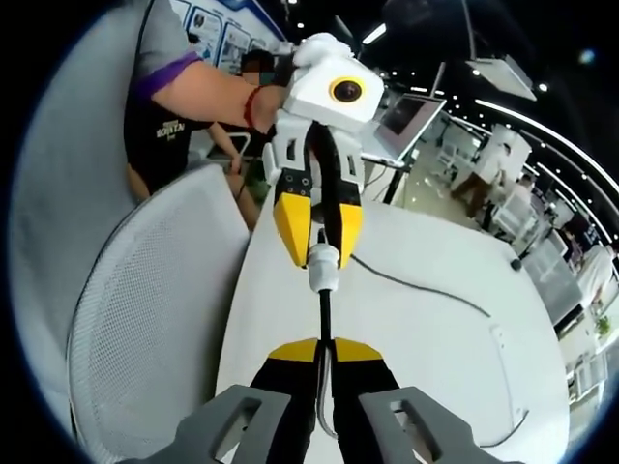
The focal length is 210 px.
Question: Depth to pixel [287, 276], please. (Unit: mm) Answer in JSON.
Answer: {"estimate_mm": 349}

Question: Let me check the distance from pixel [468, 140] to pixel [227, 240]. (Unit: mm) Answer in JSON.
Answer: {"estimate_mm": 5718}

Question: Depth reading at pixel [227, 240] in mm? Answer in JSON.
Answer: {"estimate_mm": 338}

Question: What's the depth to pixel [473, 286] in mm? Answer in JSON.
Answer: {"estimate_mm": 438}

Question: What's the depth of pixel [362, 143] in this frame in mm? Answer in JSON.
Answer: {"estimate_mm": 600}

